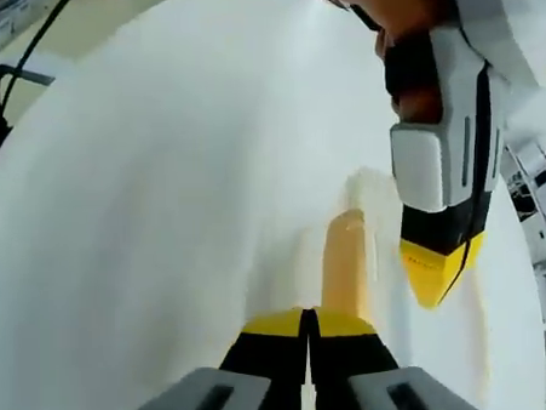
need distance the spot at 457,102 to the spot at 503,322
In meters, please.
Looks like 0.490 meters.

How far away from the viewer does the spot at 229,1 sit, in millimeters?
Close to 401 millimeters.

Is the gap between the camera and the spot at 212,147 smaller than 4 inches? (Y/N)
N.

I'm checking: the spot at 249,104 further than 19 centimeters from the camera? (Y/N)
Y.

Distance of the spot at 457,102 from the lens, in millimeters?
62 millimeters or so.

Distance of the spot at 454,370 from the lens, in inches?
About 7.9 inches.

